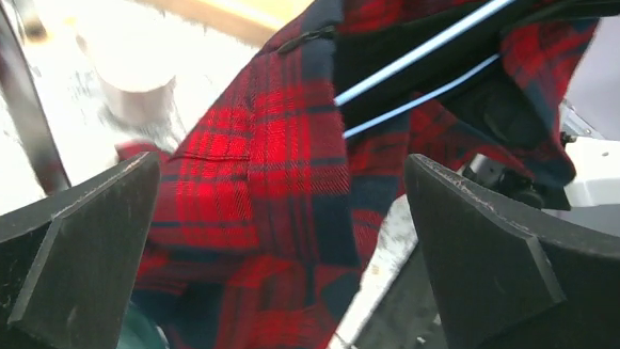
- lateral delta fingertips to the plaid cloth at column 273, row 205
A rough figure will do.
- 3 mm left
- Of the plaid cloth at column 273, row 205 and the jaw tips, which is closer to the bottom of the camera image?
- the plaid cloth at column 273, row 205
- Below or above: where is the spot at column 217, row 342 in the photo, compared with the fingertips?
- below
